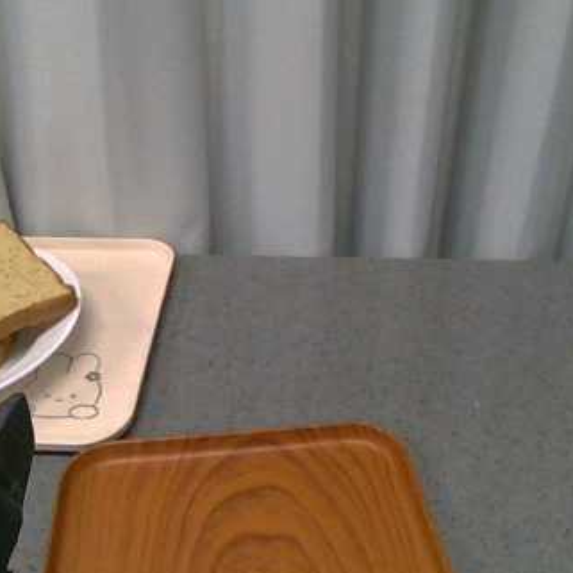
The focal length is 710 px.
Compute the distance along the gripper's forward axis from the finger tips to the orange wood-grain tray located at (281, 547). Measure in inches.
7 in
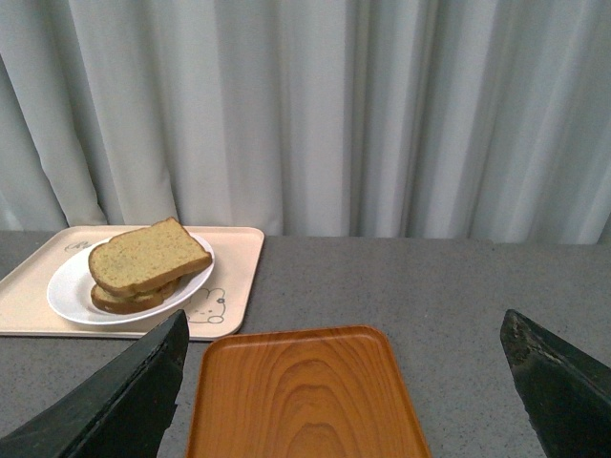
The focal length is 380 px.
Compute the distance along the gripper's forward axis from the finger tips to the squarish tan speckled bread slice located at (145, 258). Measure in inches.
13 in
